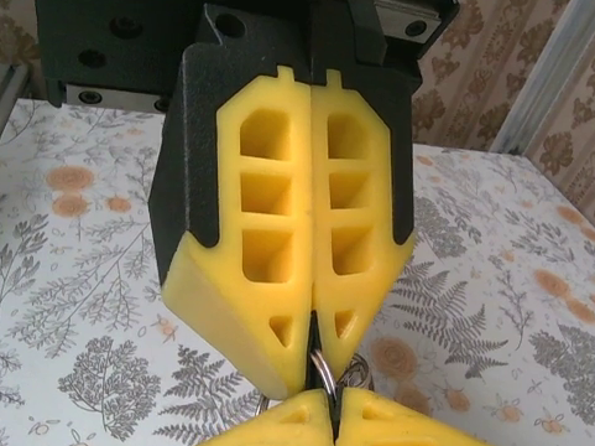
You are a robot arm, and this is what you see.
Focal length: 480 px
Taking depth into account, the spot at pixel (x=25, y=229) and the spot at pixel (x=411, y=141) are 14.7in apart.
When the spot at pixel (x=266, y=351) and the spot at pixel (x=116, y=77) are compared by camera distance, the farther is the spot at pixel (x=116, y=77).
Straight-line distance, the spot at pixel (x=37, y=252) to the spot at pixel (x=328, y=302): 13.7in.
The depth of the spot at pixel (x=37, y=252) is 15.0in.
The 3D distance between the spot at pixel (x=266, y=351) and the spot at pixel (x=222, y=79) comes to 2.1in.
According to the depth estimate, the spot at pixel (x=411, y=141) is 4.4in from the camera.
